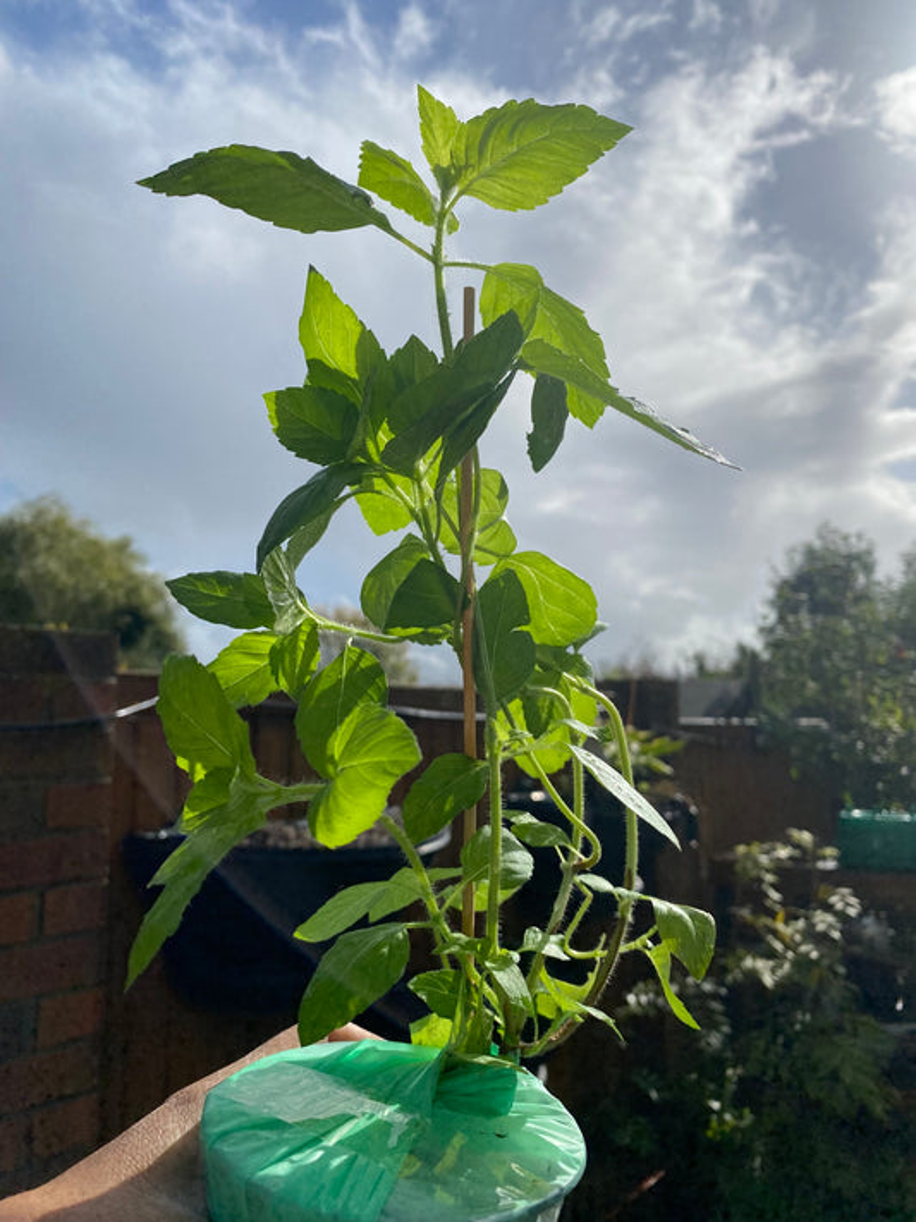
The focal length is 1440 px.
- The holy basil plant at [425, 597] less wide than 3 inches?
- Nope
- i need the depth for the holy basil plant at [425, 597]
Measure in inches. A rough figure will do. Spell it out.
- Sixteen inches
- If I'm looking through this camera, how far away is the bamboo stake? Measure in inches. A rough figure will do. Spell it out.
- Sixteen inches
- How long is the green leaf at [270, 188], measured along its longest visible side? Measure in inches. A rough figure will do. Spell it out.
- Three inches
